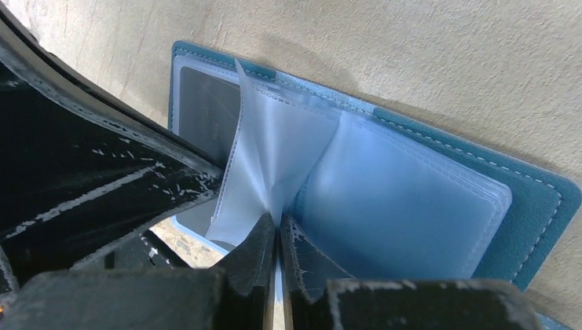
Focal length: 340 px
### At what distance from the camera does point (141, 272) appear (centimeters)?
3.3 cm

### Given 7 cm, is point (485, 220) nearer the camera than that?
nope

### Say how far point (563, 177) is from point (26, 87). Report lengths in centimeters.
14.4 cm

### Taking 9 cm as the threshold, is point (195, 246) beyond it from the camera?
yep

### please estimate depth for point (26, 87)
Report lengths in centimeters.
8.5 cm

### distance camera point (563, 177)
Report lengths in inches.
3.7 in

